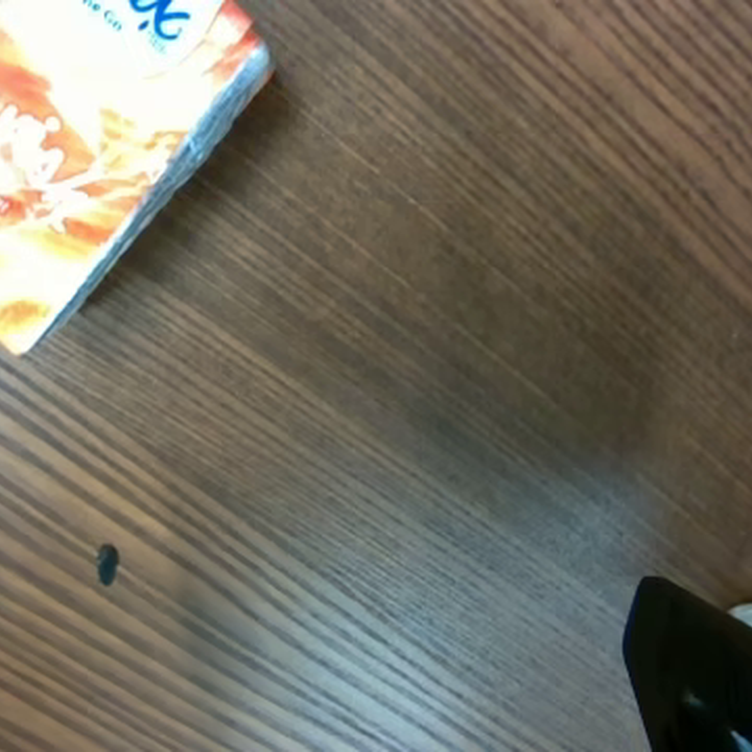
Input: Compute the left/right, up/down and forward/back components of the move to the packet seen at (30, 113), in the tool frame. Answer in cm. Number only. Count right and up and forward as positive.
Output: [-4.3, 6.2, 5.2]
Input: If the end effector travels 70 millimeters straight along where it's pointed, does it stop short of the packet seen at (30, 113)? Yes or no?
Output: no
